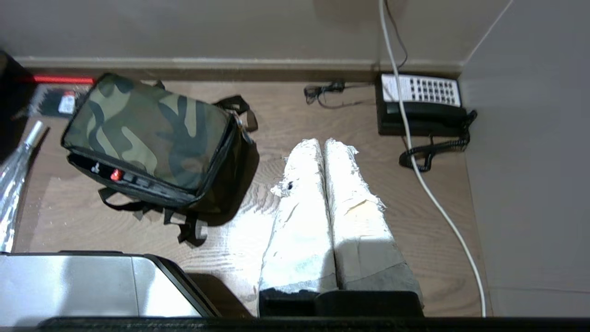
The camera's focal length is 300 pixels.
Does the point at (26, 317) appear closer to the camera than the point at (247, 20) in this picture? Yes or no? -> Yes
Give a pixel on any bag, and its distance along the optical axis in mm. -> (147, 138), 576 millimetres
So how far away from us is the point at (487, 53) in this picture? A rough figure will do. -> Roughly 654 millimetres.
